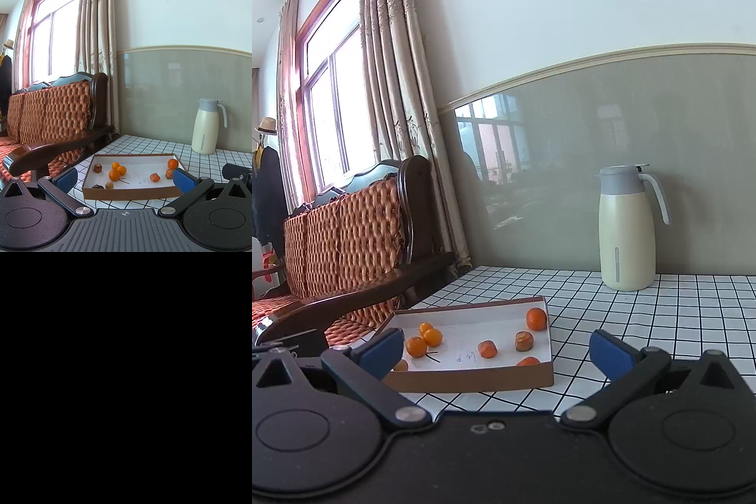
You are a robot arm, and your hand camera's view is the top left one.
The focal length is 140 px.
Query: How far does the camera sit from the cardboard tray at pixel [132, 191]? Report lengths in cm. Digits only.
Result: 36.2
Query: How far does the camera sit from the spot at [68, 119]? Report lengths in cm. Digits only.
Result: 87.9
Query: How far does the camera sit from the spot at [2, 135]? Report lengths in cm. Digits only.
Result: 138.5
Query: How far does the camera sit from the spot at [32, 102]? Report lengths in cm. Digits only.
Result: 113.5
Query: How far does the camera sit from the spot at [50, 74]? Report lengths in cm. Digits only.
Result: 136.7
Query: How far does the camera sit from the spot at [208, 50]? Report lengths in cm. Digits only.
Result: 62.7
